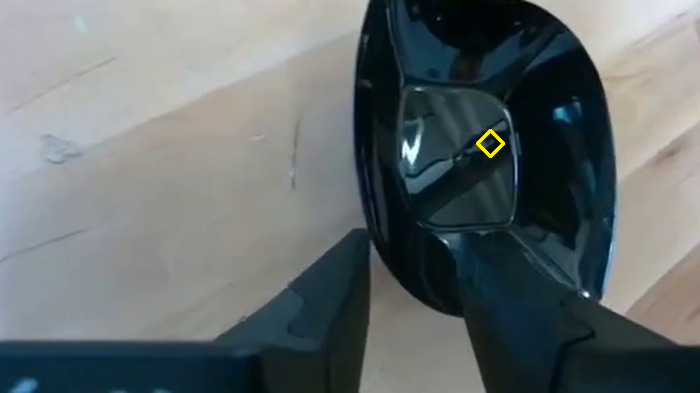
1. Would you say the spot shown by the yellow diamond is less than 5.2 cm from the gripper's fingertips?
yes
